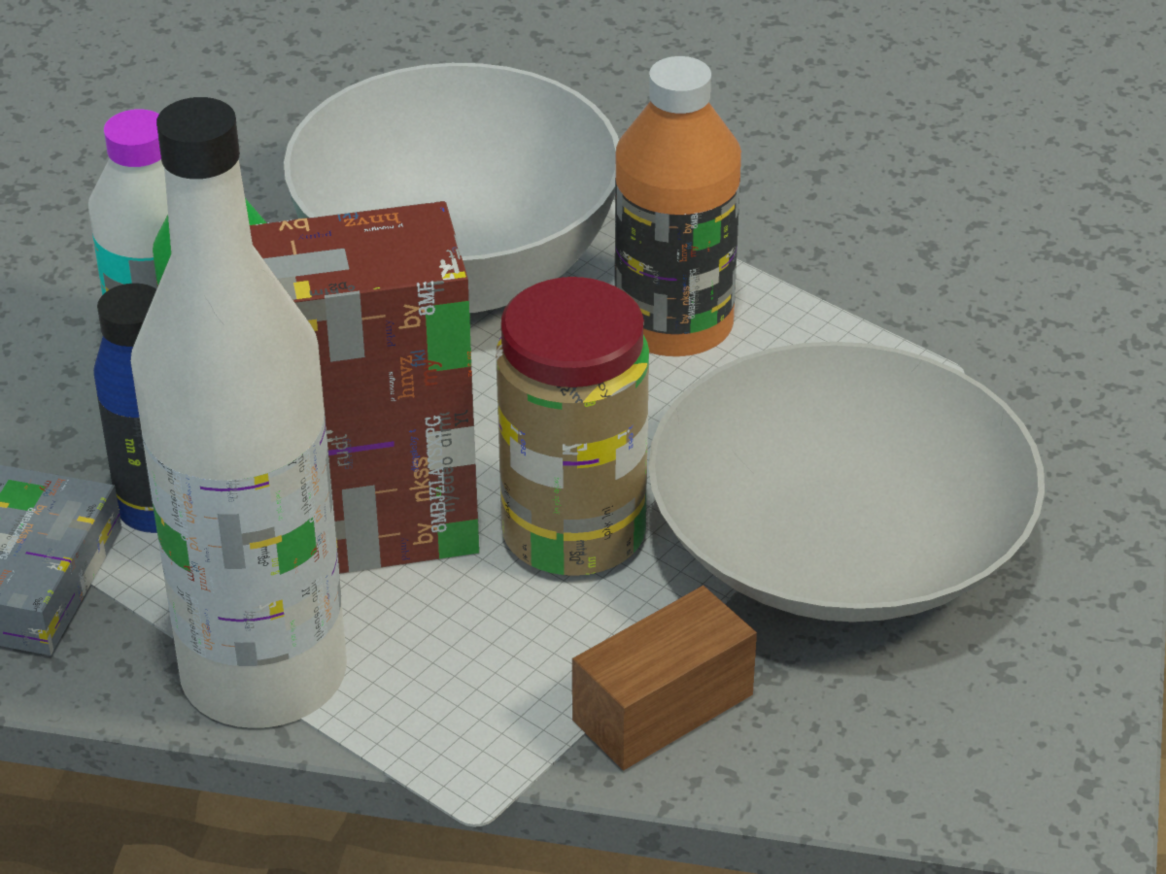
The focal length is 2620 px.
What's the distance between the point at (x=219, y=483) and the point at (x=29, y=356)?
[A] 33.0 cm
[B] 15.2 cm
A
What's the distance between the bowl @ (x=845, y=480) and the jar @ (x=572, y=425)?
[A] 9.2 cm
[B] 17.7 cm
B
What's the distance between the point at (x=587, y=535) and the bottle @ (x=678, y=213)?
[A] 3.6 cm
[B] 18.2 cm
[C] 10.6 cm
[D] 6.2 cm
B
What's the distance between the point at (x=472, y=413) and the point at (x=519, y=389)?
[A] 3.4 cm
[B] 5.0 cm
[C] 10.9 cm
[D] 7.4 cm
A
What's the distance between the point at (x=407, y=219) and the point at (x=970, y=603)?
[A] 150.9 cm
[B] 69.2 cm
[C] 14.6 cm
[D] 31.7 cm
D
